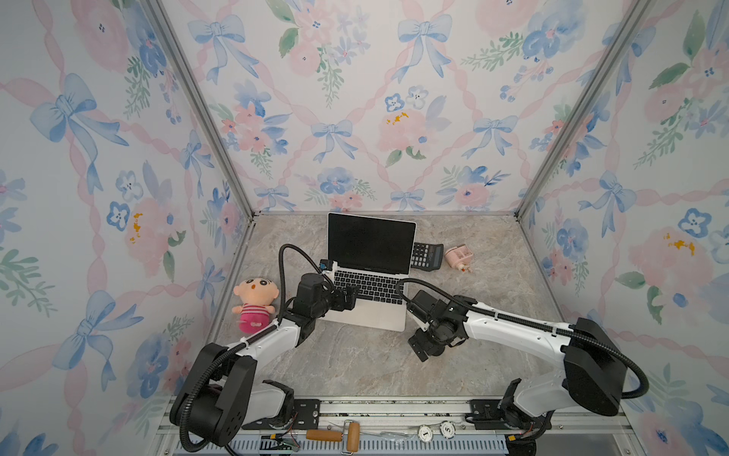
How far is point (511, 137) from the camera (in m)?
0.995
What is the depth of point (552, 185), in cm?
106.5
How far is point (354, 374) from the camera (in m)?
0.823
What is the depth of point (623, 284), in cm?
76.0
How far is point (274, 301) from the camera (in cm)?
92.9
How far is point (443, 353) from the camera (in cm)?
85.9
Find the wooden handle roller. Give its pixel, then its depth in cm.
(351, 431), 71.5 cm
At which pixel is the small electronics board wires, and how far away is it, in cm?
(285, 439), 72.9 cm
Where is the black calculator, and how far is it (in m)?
(423, 255), 1.061 m
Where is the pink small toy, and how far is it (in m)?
(460, 256), 1.024 m
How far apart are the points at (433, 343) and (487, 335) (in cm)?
20.9
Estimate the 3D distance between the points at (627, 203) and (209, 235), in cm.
125.4
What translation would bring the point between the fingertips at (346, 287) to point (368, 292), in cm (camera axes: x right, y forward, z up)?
6.9, 8.2, -3.1
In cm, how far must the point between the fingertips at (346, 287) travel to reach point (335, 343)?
17.7
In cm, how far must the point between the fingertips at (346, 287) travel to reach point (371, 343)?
19.2
